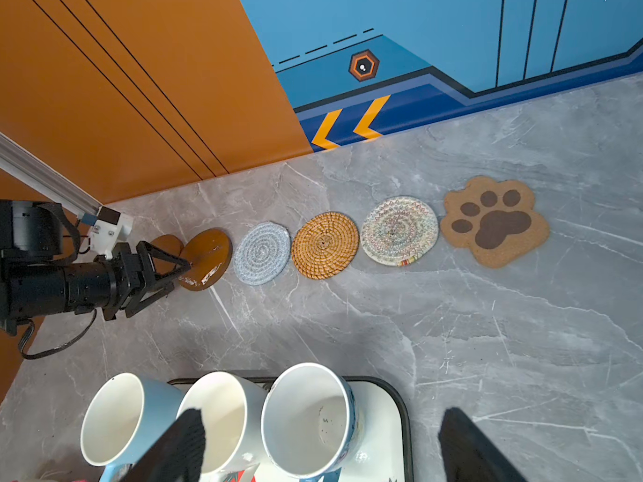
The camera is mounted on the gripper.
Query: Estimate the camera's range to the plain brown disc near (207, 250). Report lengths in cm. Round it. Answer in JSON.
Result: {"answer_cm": 55}
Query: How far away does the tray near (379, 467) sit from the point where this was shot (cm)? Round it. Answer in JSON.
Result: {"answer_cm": 32}
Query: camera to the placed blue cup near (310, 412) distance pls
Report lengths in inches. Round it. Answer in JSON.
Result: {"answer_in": 13}
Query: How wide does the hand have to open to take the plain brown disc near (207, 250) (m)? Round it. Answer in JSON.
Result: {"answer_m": 0.11}
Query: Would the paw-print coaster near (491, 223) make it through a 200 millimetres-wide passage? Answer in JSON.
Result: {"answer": true}
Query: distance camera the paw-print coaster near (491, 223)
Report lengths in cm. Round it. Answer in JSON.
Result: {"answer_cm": 40}
